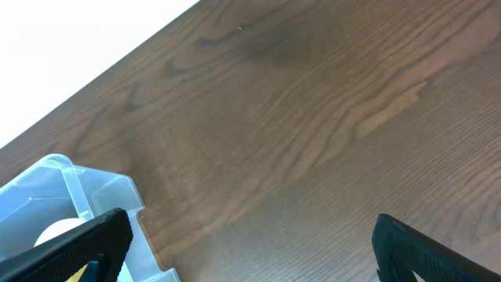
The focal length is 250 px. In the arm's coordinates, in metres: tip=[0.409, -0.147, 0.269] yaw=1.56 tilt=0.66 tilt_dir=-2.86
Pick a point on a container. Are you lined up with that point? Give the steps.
Container: pixel (59, 191)
Where the gripper would land if lowered vertically: (290, 202)
Error right in the picture ≈ -0.328 m
Error up in the picture ≈ 0.009 m
Picture right, in the arm's axes = (cos(yaw), sin(yaw)) = (cos(1.56), sin(1.56)) = (0.011, 1.000)
Picture up, in the arm's axes = (-sin(yaw), cos(yaw)) = (-1.000, 0.011)
Move = error right × picture right + error up × picture up = -0.328 × (0.011, 1.000) + 0.009 × (-1.000, 0.011) = (-0.013, -0.328) m
Goal = tip + move = (0.409, -0.147) + (-0.013, -0.328) = (0.396, -0.475) m
Length of the move = √((-0.013)² + (-0.328)²) = 0.328 m
Lined up (within 0.02 m)? 0.328 ≥ 0.02, so no
